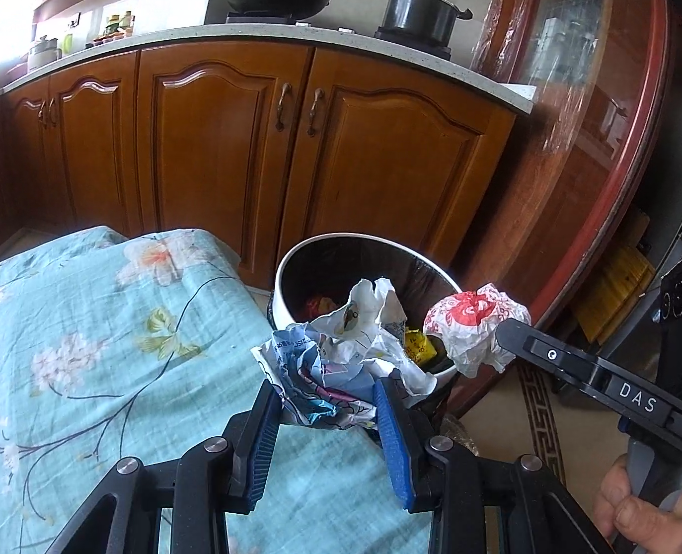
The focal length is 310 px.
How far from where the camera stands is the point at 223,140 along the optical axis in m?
0.66

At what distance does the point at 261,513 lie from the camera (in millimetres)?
155

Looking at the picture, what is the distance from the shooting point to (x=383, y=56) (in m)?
0.51

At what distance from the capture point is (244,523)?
147 mm

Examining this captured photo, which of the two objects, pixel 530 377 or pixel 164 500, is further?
pixel 530 377

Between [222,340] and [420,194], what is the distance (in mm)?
591

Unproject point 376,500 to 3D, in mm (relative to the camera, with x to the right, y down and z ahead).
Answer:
(25, 146, 168)

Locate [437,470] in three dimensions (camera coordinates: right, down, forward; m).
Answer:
(0.026, 0.049, 0.067)

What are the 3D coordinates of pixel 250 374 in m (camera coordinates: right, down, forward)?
(-0.070, 0.075, 0.229)

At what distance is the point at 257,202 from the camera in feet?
2.49

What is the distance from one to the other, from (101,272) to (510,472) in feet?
1.21

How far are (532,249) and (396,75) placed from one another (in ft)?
1.46

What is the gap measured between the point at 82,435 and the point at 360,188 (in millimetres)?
686

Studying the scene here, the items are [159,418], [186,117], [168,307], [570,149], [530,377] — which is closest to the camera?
[159,418]

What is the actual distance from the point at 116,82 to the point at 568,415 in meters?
1.91

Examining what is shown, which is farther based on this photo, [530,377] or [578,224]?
[530,377]

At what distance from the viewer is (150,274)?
0.28 m

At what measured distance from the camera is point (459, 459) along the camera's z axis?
0.217 feet

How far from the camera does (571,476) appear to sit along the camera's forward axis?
736mm

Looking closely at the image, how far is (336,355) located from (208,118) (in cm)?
71.9

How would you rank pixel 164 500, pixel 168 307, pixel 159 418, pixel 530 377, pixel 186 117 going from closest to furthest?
pixel 164 500
pixel 159 418
pixel 168 307
pixel 186 117
pixel 530 377

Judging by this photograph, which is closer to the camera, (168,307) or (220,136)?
(168,307)

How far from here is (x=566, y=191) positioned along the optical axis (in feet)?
1.55
